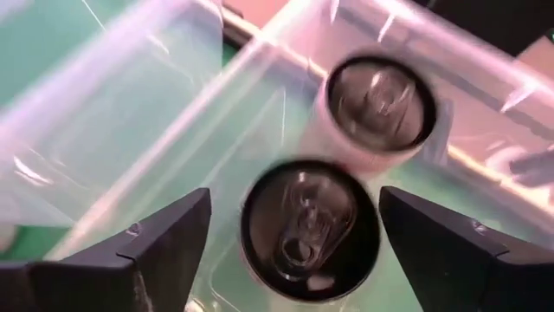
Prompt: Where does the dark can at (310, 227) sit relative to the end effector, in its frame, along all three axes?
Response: right by 0.3 cm, down by 1.1 cm and forward by 0.0 cm

